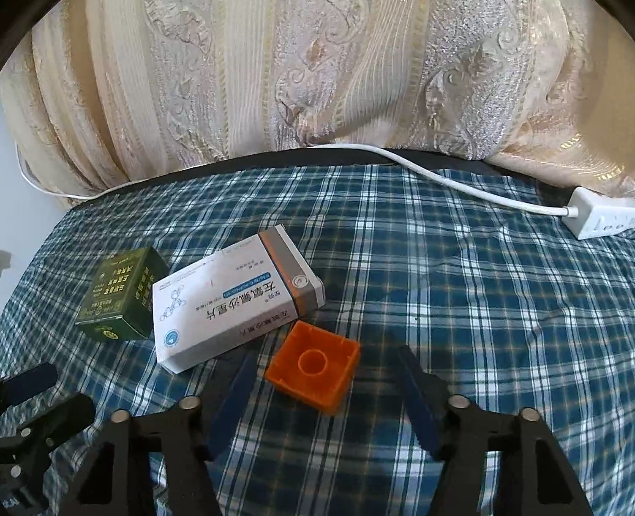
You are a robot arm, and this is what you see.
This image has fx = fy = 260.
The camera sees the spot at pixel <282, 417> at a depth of 106 millimeters.
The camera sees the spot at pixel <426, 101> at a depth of 195 millimeters.
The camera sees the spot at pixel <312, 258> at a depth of 176 millimeters.
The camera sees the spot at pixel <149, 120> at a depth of 276 millimeters.
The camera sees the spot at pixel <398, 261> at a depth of 164 millimeters.
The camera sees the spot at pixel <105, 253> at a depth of 235 millimeters.
